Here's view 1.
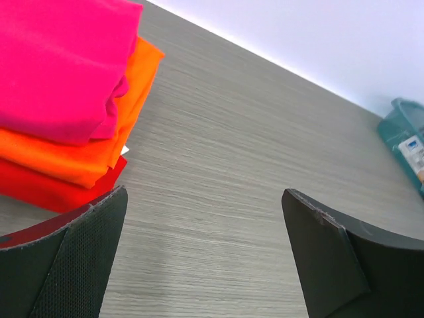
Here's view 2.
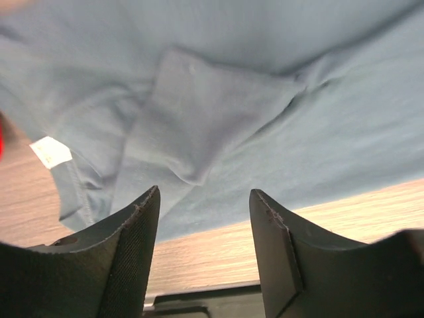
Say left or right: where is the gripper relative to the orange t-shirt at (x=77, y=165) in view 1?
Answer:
right
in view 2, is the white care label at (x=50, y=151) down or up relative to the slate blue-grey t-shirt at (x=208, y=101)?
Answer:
down
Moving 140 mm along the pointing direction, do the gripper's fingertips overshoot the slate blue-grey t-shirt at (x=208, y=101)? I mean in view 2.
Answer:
yes
